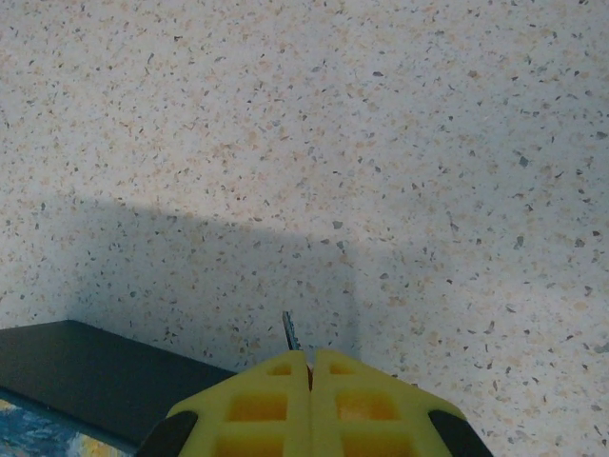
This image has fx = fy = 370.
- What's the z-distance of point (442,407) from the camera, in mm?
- Approximately 64 mm.
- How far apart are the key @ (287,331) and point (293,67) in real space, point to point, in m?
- Approximately 0.123 m.
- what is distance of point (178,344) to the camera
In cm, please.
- Approximately 17.8 cm.
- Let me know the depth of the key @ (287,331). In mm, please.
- Approximately 163 mm.
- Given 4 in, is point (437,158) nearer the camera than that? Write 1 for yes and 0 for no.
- 0
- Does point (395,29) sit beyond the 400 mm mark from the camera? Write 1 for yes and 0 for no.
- 0
